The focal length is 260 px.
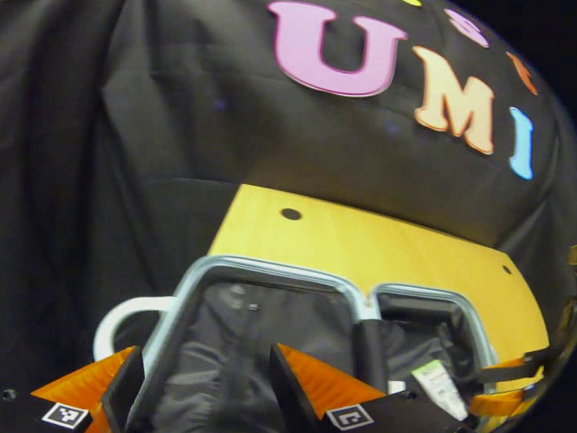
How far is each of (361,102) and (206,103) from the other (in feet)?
1.271

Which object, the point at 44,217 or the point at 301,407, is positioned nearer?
the point at 301,407

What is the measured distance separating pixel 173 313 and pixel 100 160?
52.8cm

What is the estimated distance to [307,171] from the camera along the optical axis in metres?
0.707

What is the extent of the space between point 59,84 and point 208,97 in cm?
36.3

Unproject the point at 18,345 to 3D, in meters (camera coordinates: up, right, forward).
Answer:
(-0.275, -0.491, 0.222)

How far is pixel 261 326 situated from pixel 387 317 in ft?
0.675

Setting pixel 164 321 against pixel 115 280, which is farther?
pixel 115 280

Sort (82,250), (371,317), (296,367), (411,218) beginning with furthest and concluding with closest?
(411,218), (82,250), (371,317), (296,367)

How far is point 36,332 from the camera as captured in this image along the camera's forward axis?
285 mm

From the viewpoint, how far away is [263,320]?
0.270 metres

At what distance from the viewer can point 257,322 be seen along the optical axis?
0.265 m

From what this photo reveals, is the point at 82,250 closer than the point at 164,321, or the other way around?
the point at 164,321

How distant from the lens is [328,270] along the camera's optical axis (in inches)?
18.32

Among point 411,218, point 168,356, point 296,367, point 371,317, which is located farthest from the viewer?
point 411,218

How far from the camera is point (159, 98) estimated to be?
0.548 metres

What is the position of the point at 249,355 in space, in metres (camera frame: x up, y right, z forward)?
(-0.157, -0.031, 0.224)

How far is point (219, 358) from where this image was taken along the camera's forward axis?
0.695 ft

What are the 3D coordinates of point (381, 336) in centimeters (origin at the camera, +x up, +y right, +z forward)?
(-14.6, 11.8, 25.9)

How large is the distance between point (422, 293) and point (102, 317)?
78.2 cm

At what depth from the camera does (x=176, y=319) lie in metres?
0.222

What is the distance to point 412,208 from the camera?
2.462ft

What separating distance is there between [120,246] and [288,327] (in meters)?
0.592
